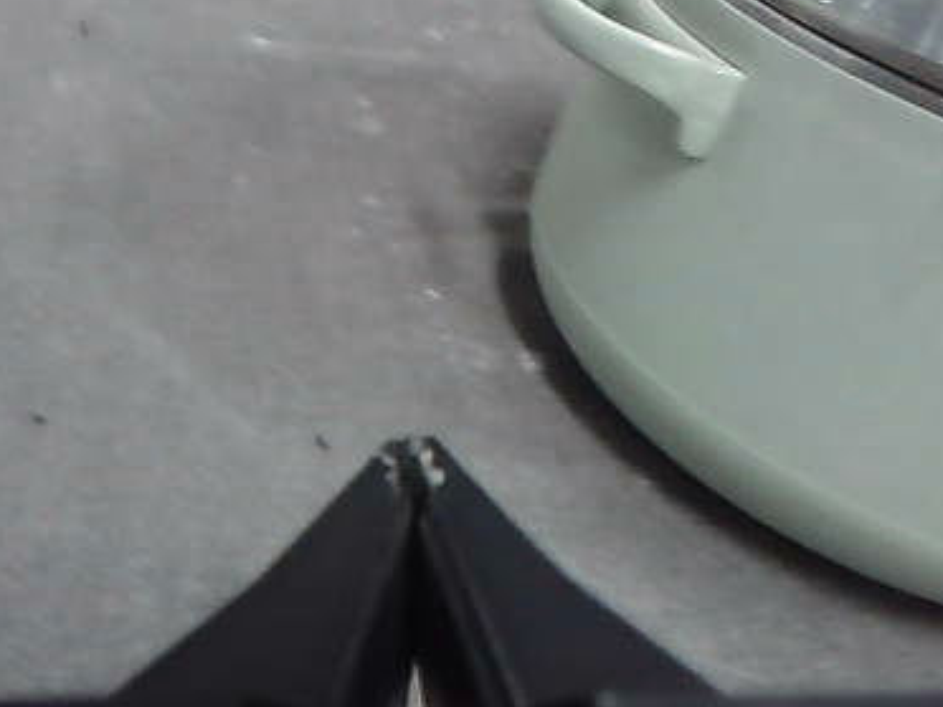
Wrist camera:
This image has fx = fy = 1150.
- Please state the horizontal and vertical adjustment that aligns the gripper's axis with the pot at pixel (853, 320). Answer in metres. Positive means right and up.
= (0.10, -0.04)
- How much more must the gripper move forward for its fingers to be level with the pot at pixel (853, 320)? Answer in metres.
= 0.13
